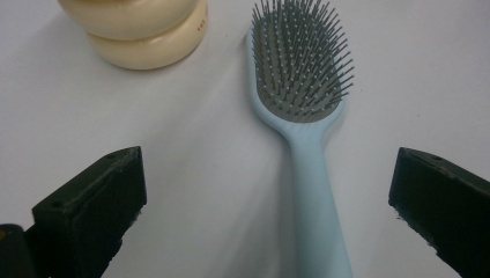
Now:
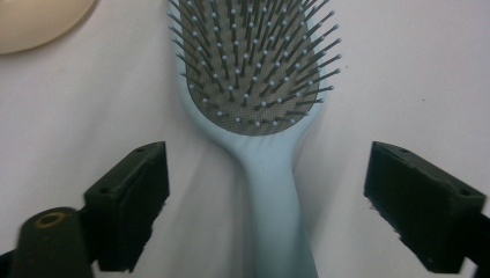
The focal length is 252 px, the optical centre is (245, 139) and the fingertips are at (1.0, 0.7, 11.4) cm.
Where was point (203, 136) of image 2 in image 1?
[263, 123]
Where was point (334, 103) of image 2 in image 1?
[352, 112]
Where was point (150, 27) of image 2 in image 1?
[231, 58]
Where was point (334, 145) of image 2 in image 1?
[352, 140]
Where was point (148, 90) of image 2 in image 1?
[227, 97]
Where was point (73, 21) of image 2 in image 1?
[186, 53]
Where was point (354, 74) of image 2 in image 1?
[366, 95]
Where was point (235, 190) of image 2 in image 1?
[283, 168]
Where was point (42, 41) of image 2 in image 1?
[168, 63]
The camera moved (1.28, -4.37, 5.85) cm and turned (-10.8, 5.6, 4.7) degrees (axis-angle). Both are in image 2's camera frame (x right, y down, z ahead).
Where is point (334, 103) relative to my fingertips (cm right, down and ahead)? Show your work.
Match in image 1: (352, 112)
Lens distortion: small
Corrected for the turn = (352, 112) rotated by (10.8, -5.6, -4.7) degrees = (323, 56)
Disparity in y = 56 - 103 = -47 px
Pixels from centre = 56 - 139 = -83 px
Depth = (focal length * move down - pixels from centre * move ahead) / disparity = (252 * (-4.37) - (-83) * 5.85) / (-47) = (-1101.24 - (-485.55)) / (-47) = -615.69 / (-47) = 13.1 cm
Right of the camera = (x - centre x) * depth / focal length = (334 - 245) * 13.1 / 252 = 4.6 cm
Down from the camera = (y - centre y) * depth / focal length = (103 - 139) * 13.1 / 252 = -1.9 cm
Offset = (right, down, depth) - fingertips = (4.6, -1.9, 13.1) - (1.0, 0.7, 11.4) = (3.6, -2.6, 1.7) cm
Would closing now pinch that exact spot? no
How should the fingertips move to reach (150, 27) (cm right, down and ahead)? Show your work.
Match in image 1: (231, 58)
Lens distortion: small
Corrected for the turn = (231, 58) rotated by (10.8, -5.6, -4.7) degrees = (194, 3)
Disparity in x = 194 - 150 = 44 px
Pixels from centre = 194 - 245 = -51 px
Depth = (focal length * move right - pixels from centre * move ahead) / disparity = (252 * 1.28 - (-51) * 5.85) / 44 = (322.56 - (-298.35)) / 44 = 620.91 / 44 = 14.1 cm
Right of the camera = (x - centre x) * depth / focal length = (150 - 245) * 14.1 / 252 = -5.3 cm
Down from the camera = (y - centre y) * depth / focal length = (27 - 139) * 14.1 / 252 = -6.3 cm
Offset = (right, down, depth) - fingertips = (-5.3, -6.3, 14.1) - (1.0, 0.7, 11.4) = (-6.3, -7.0, 2.7) cm
Would closing now pinch that exact spot? no
